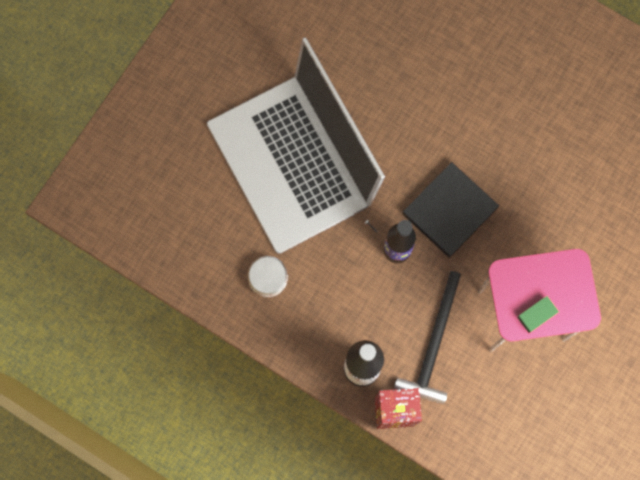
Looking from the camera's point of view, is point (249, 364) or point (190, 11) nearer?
point (190, 11)

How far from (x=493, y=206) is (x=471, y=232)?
0.08 metres

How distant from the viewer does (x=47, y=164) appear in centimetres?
355.8

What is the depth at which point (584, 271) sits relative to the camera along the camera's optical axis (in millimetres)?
2431

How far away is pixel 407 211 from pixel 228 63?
52.9cm

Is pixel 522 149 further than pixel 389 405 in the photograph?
Yes

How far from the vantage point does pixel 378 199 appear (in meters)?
2.74

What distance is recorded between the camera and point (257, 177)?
2.74 m

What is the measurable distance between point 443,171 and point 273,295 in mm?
460

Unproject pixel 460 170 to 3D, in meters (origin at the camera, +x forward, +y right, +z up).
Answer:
(2.725, 0.308, 0.152)

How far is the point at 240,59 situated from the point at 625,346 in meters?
1.06

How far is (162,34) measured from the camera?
9.244 ft

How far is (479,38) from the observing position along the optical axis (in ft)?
9.25

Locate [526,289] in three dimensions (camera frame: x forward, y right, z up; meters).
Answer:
(2.423, 0.402, -0.096)

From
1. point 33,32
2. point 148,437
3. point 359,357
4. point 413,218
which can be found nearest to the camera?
point 359,357

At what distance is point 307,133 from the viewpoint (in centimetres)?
275.9

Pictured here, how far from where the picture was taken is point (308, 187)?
8.967 ft
